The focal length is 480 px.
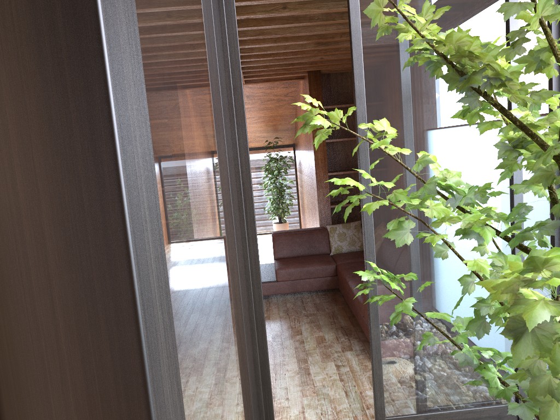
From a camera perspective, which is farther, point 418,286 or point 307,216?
point 307,216

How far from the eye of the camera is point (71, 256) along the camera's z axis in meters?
0.18

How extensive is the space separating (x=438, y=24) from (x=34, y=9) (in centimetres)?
230

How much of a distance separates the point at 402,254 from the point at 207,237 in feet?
4.96

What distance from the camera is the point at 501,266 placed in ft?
4.31

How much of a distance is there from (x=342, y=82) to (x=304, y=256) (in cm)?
220

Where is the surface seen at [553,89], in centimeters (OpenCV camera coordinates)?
(126, -58, 229)

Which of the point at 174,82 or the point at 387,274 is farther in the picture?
the point at 387,274

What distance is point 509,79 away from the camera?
4.06 feet

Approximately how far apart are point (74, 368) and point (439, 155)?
7.39 ft

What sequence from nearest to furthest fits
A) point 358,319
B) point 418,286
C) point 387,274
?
point 387,274 < point 418,286 < point 358,319

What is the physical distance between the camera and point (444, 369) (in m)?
2.41

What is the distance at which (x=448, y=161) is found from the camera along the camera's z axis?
2275mm

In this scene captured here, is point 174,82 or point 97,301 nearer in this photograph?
point 97,301

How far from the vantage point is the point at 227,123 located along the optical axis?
1958mm

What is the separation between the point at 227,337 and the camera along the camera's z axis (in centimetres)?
120

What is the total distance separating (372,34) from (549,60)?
104 centimetres

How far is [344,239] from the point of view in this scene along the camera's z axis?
5.26 m

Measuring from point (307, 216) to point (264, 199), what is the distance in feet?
5.30

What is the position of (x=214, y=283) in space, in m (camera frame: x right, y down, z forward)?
(-0.16, 0.15, 1.03)

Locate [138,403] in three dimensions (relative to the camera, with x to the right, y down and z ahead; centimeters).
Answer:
(-6, 8, 19)

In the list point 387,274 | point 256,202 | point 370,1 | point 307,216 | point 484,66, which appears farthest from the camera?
point 256,202

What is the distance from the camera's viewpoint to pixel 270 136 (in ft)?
26.9
